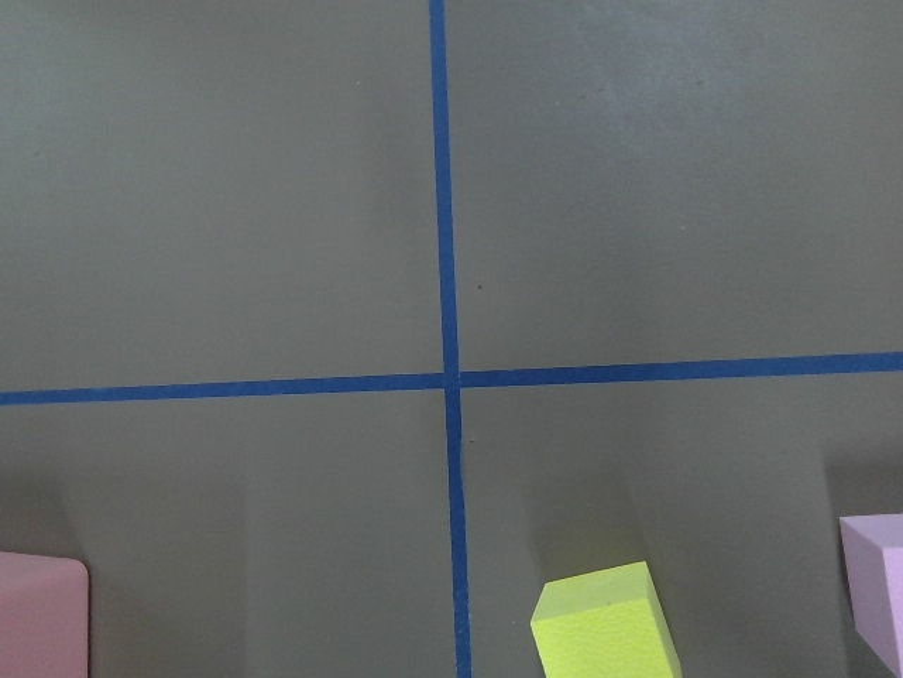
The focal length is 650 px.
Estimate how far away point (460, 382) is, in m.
0.406
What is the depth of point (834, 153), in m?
0.355
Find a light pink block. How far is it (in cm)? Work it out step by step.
Position in the image: (872, 537)
Endpoints: (871, 516), (871, 646)
Size in pixels = 646 - 516 = 130 px
Physical size ~ 6.3 cm
Distance = focal length * physical size / size in pixels = 650 * 6.3 / 130 = 31.5 cm
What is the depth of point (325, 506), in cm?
42.8
